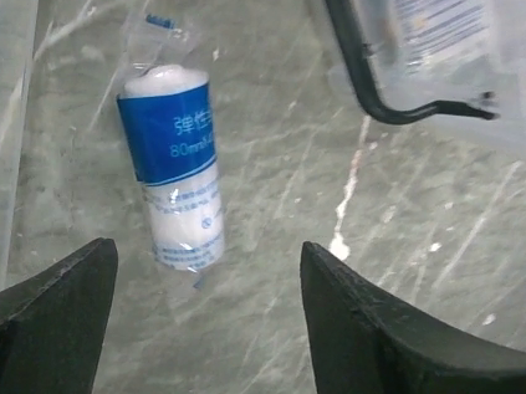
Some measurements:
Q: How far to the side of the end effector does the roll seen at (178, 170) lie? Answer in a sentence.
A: The left/right displacement of the roll seen at (178, 170) relative to the tool tip is 0.020 meters to the left.
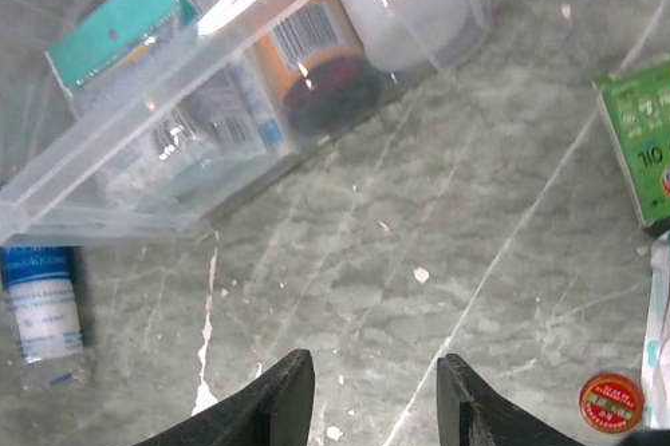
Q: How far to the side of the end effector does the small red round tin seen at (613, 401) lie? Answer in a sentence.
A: The left/right displacement of the small red round tin seen at (613, 401) relative to the tool tip is 0.096 meters to the right.
